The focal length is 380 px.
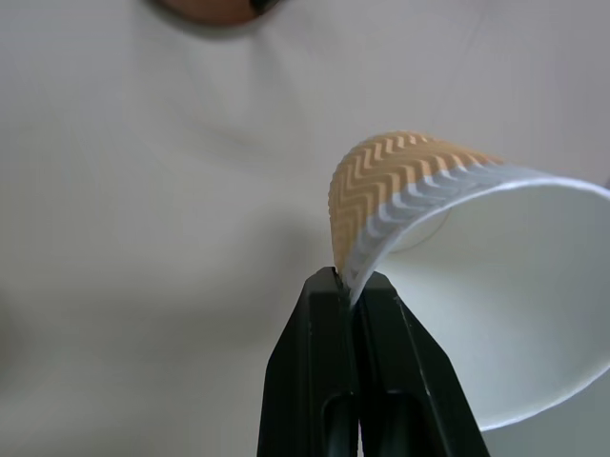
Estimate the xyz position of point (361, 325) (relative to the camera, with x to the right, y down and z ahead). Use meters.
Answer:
(0.012, 0.018, 0.070)

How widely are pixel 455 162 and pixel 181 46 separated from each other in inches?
6.94

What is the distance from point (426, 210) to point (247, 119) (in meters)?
0.186

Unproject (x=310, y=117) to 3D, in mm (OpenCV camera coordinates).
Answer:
(7, -76, 257)

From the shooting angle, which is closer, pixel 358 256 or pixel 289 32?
pixel 358 256

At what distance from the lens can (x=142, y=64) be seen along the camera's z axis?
195 millimetres

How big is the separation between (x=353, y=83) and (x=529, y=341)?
20.9 cm

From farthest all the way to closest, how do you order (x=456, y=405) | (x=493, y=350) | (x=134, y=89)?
1. (x=134, y=89)
2. (x=493, y=350)
3. (x=456, y=405)

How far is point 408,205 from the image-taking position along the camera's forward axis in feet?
0.239

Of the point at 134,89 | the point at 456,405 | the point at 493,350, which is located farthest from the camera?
the point at 134,89

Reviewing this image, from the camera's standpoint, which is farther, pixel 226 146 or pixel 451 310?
pixel 226 146

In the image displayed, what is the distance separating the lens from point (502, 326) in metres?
0.115

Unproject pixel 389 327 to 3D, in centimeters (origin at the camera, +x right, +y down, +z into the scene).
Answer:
(1.6, 1.8, 6.8)

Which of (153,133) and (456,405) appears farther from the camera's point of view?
(153,133)

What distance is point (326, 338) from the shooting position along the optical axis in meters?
0.065

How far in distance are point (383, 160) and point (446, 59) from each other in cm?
26.3

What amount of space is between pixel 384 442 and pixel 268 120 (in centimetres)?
21.1

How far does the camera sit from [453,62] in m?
0.312

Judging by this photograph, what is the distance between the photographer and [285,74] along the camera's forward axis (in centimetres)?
23.5

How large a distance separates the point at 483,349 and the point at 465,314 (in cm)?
1.2

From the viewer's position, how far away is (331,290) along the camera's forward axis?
0.074 meters

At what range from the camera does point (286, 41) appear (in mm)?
226

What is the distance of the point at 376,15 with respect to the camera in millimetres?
252
